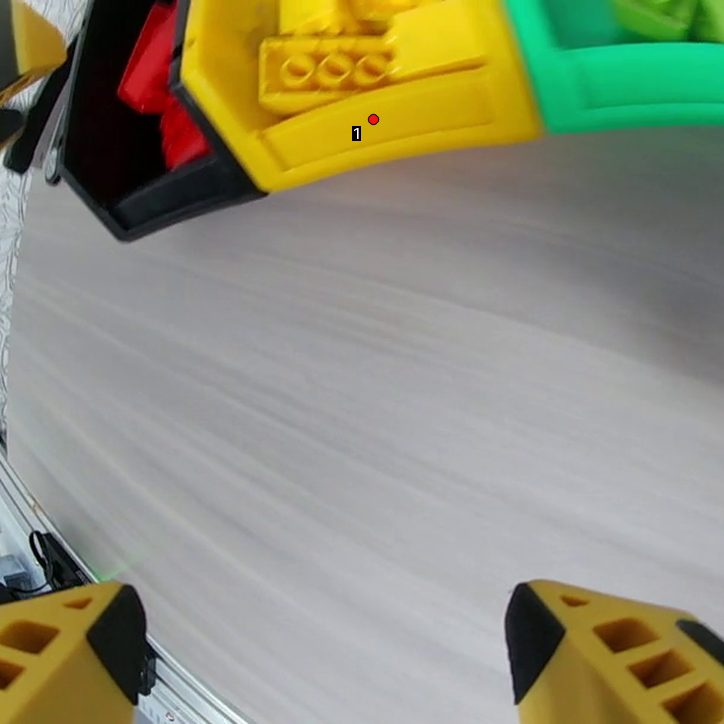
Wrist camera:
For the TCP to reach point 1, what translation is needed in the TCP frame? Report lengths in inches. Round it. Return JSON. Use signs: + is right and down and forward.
{"right_in": 0, "down_in": -3, "forward_in": 5}
